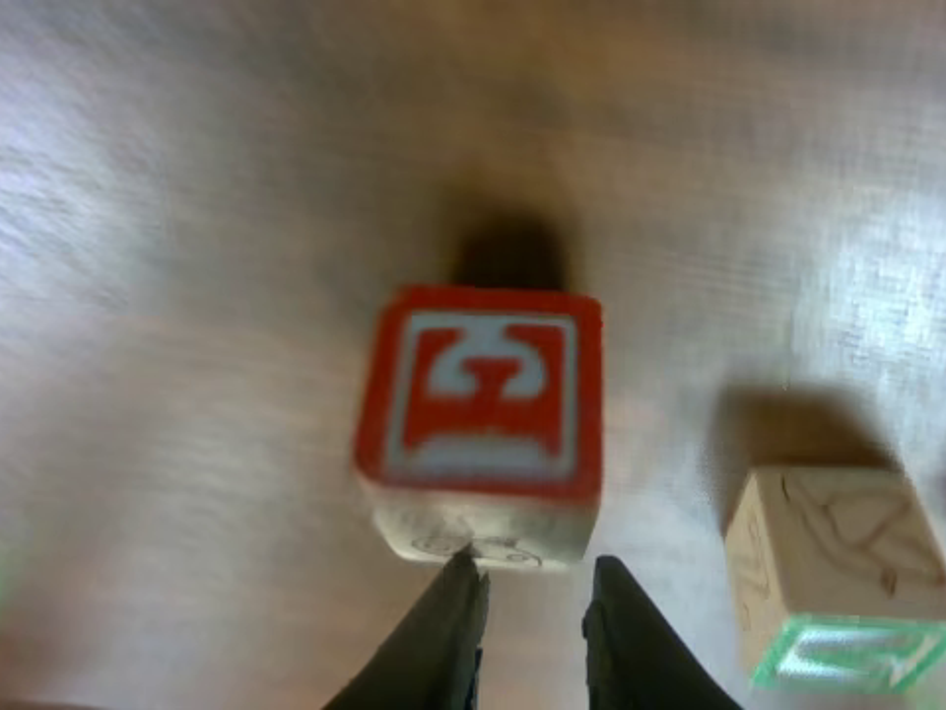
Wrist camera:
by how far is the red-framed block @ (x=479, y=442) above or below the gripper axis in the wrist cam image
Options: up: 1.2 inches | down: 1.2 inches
up: 1.2 inches
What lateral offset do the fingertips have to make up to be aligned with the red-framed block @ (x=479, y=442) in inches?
left: 0.2 inches
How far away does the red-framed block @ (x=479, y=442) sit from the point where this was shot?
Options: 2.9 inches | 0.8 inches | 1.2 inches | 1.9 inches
2.9 inches
